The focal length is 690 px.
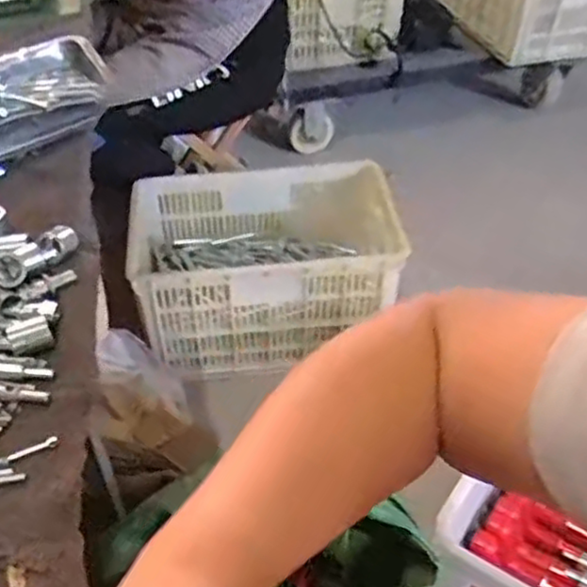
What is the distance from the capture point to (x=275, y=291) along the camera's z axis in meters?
1.234

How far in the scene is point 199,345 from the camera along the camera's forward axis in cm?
128.2

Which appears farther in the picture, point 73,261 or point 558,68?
point 558,68

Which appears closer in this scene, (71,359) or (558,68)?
(71,359)

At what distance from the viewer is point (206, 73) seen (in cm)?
144.7

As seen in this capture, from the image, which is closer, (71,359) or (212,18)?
(71,359)

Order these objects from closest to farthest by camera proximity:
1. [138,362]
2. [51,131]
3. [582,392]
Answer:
[582,392], [51,131], [138,362]

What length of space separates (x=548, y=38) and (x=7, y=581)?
1969 mm

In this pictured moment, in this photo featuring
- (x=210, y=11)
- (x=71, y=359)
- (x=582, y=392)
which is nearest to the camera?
(x=582, y=392)

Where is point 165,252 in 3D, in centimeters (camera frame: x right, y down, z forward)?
(-27.2, -8.2, 145.1)

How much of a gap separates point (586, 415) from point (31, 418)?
38.4 cm

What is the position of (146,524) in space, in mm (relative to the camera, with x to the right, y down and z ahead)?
(-165, 260, 736)

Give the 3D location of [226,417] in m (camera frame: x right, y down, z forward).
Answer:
(-0.136, 0.253, 1.364)

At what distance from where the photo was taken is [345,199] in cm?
145.1

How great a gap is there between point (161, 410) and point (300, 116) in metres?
1.089

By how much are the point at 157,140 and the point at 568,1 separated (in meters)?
1.107

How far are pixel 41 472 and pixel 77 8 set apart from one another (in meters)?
0.976

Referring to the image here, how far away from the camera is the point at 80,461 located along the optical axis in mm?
451

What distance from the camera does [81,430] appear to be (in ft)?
1.592

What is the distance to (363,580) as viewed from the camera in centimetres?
69.5

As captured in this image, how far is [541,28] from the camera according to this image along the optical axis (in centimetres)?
194.7

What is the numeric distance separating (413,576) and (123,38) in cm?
136.3

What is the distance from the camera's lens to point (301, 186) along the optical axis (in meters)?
1.436
